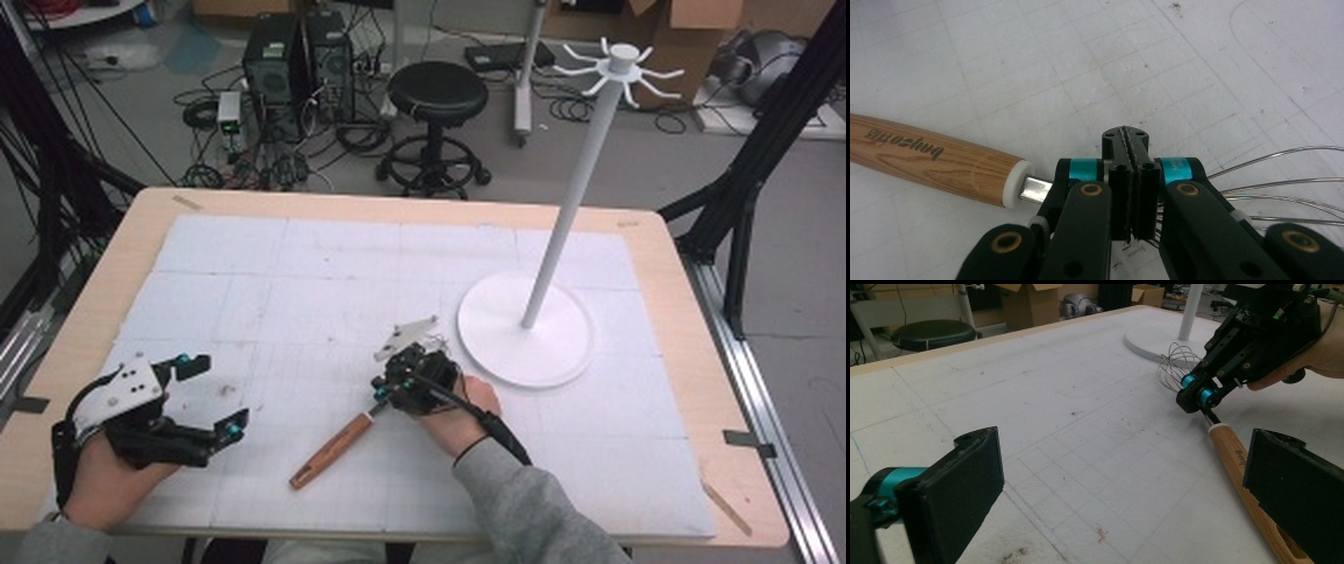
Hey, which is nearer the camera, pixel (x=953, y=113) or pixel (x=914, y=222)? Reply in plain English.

It looks like pixel (x=914, y=222) is nearer.

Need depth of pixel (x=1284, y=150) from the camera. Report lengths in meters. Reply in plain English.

Approximately 0.122 m.

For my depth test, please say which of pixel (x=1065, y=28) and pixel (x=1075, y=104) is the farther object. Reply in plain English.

pixel (x=1065, y=28)

